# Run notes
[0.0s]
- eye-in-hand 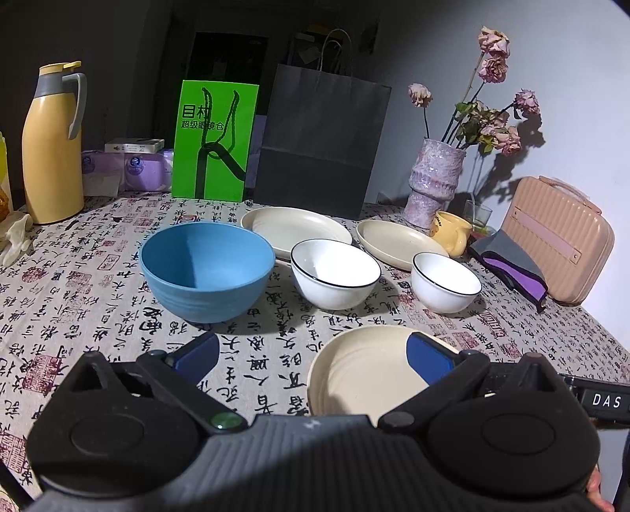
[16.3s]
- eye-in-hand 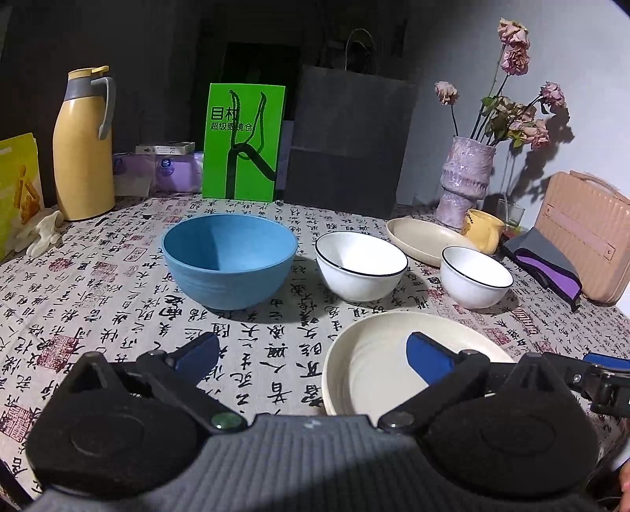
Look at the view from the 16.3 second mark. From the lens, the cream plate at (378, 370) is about 26 cm away.
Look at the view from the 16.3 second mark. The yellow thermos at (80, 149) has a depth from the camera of 41 cm.
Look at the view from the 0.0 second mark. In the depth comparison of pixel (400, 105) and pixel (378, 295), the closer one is pixel (378, 295).
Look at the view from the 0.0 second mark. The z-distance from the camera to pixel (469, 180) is 104 cm.
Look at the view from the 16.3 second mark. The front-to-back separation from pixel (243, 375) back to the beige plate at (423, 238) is 36 cm.
